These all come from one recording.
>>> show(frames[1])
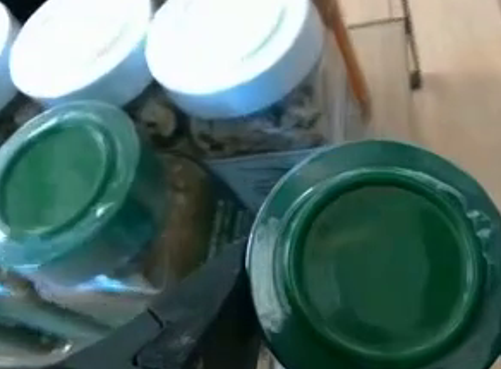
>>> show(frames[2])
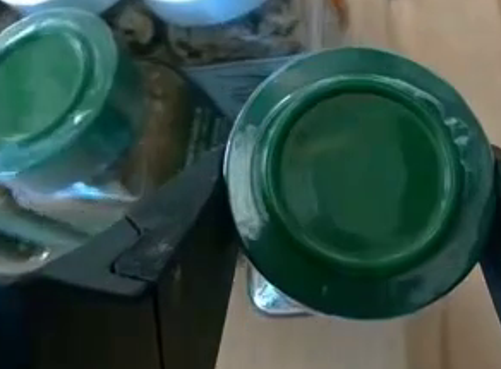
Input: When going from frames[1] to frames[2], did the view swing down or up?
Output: down
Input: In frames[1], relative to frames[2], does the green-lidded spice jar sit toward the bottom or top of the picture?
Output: bottom
